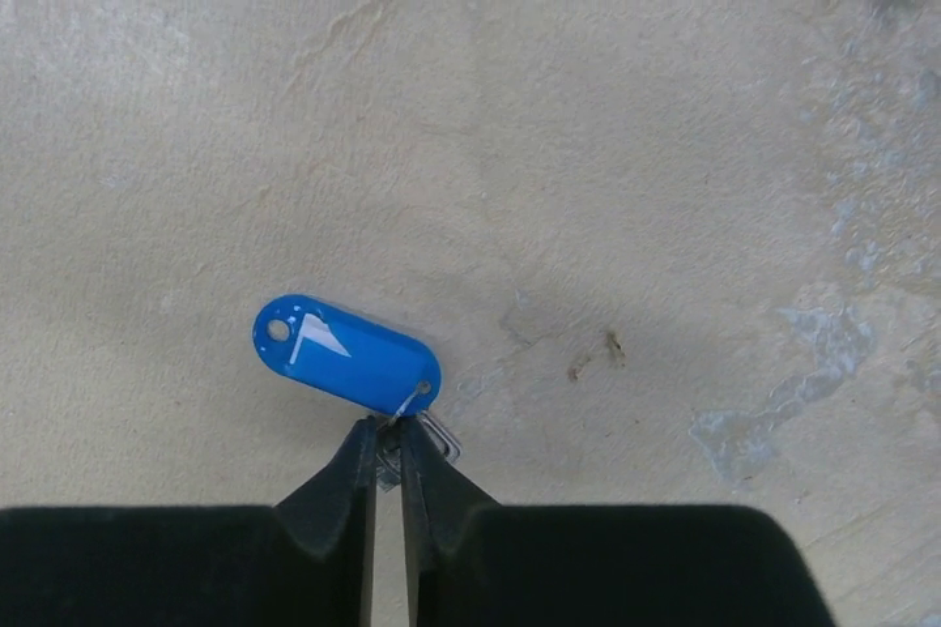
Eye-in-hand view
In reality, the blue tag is 21 millimetres wide.
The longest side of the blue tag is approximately 50 millimetres.
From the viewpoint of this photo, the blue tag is 142 millimetres away.
